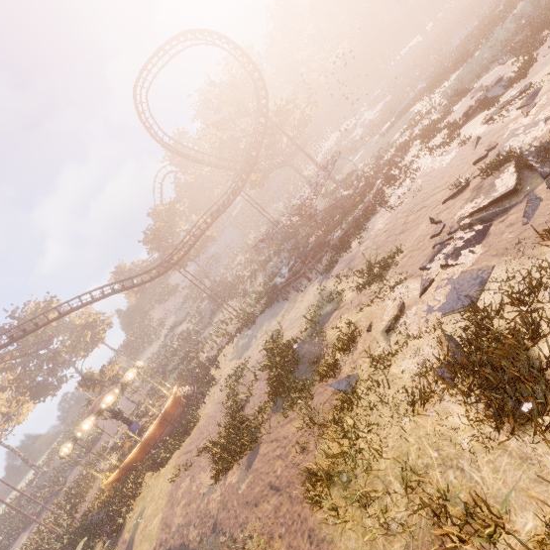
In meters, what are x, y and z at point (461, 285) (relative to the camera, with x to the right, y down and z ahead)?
(4.97, 0.28, 8.18)

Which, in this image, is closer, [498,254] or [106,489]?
[498,254]

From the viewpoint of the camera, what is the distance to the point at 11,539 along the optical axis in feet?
132

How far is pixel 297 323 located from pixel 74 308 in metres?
22.9

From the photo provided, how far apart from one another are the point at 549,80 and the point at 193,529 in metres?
21.7

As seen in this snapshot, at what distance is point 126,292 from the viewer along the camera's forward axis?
7063cm

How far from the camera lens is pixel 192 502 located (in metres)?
12.2

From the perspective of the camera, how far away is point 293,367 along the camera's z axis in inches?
502

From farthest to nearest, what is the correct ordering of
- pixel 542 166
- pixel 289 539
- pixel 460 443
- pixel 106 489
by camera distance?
1. pixel 106 489
2. pixel 542 166
3. pixel 289 539
4. pixel 460 443

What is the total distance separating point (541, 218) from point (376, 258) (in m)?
6.54

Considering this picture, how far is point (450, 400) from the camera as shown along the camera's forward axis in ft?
17.0

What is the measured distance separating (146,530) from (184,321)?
138 feet

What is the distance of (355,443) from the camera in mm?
6707

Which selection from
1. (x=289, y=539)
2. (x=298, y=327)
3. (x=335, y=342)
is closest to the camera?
(x=289, y=539)

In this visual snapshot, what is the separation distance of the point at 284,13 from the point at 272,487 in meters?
76.3

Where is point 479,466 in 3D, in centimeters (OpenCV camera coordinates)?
(282, 262, 426)

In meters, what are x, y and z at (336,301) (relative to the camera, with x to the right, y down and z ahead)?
(2.82, 1.19, 14.19)

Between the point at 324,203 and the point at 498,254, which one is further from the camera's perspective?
the point at 324,203

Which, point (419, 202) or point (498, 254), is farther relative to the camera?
point (419, 202)

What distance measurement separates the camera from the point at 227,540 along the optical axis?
29.9 feet

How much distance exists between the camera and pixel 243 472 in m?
10.5

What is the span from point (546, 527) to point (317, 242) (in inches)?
775

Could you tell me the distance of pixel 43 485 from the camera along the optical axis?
45666mm
